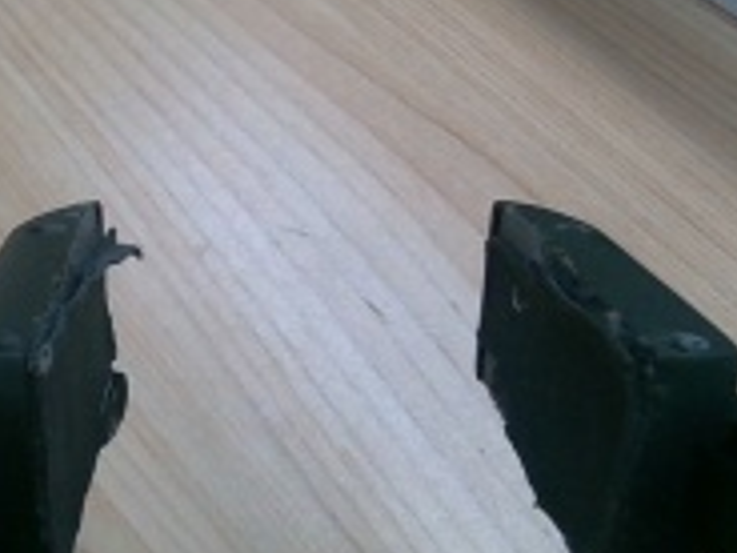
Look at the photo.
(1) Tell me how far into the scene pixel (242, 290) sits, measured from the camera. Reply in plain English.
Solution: Seen from the camera, pixel (242, 290) lies at a depth of 193 millimetres.
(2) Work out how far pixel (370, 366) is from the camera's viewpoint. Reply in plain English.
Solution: The z-distance from the camera to pixel (370, 366) is 188 millimetres.
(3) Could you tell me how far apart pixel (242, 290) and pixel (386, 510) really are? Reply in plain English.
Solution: The real-world distance between pixel (242, 290) and pixel (386, 510) is approximately 56 millimetres.
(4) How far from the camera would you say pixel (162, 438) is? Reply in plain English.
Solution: The camera is separated from pixel (162, 438) by 178 millimetres.
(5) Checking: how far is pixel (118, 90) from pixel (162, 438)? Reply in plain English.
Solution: The 3D distance between pixel (118, 90) and pixel (162, 438) comes to 92 millimetres.
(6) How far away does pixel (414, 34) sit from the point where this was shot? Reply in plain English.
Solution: From where the picture was taken, pixel (414, 34) is about 227 millimetres away.
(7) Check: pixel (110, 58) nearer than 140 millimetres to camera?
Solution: No.
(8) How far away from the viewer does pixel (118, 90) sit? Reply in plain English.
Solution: From where the picture was taken, pixel (118, 90) is about 215 millimetres away.
